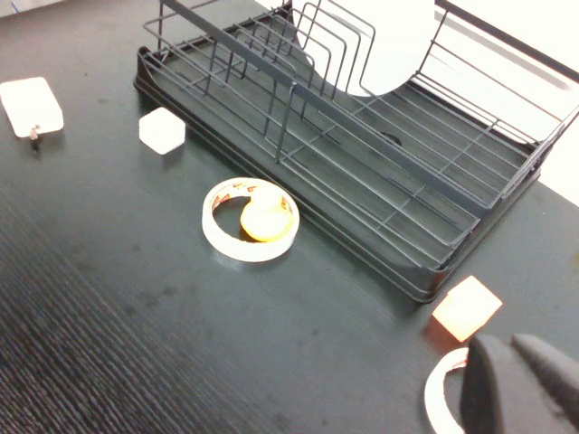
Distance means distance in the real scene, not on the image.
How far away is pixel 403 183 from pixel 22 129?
0.409 meters

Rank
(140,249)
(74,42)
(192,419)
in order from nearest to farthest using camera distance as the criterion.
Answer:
(192,419) < (140,249) < (74,42)

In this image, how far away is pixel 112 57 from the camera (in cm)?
67.3

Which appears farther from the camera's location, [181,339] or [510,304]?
[510,304]

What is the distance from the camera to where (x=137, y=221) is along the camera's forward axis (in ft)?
1.706

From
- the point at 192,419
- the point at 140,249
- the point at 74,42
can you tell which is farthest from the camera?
the point at 74,42

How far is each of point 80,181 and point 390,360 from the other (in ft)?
1.109

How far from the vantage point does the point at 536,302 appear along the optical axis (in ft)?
1.874

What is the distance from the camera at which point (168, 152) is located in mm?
588

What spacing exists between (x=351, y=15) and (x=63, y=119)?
371mm

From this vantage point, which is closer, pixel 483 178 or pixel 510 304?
pixel 510 304

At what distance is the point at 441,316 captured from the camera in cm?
52.0

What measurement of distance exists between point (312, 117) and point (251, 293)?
27.3 cm

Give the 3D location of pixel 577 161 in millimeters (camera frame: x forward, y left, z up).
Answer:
(713, -373, 87)

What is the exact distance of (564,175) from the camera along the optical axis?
28.87 inches

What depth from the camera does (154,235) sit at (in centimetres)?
51.4

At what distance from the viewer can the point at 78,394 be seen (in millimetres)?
407

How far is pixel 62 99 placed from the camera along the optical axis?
1.988ft

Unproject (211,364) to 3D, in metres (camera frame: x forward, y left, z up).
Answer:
(0.444, 0.062, -0.110)

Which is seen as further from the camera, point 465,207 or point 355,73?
point 355,73

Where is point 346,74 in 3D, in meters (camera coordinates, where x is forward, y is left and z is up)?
(0.734, -0.078, 0.206)

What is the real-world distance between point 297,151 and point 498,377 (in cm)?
54.1

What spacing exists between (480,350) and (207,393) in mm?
350
